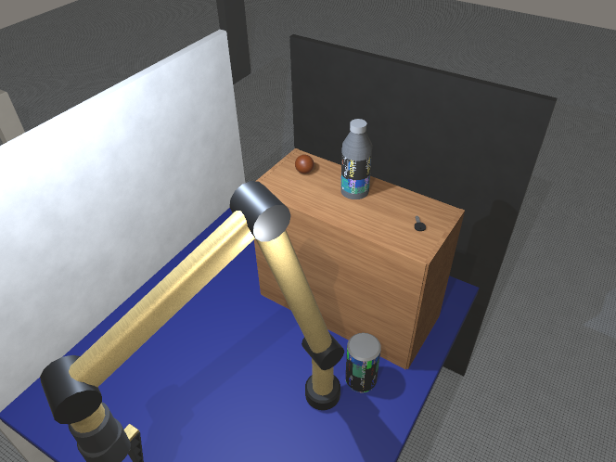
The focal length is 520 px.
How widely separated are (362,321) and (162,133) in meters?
0.606

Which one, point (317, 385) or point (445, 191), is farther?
point (445, 191)

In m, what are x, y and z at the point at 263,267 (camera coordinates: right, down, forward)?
(-0.100, 0.083, 1.192)

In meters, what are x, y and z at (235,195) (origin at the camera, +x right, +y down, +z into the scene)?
(-0.091, -0.045, 0.655)

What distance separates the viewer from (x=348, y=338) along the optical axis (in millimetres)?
1165

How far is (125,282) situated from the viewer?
124.6 cm

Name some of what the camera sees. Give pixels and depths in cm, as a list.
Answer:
- can [362, 362]: 99.5 cm
- ball [304, 164]: 105.9 cm
- bottle [356, 161]: 96.1 cm

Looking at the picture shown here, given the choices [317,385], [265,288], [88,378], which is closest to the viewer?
[88,378]

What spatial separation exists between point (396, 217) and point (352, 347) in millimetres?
265

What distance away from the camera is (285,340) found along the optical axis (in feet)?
3.845

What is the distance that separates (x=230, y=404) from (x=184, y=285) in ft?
1.688

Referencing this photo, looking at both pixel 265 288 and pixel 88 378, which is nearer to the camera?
pixel 88 378

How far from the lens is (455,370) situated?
6.642ft

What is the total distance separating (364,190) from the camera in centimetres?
101.3

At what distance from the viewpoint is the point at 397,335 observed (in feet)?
3.461

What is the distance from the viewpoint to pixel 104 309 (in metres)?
1.216

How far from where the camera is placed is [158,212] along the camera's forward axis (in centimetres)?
125.8

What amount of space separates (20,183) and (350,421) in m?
0.749
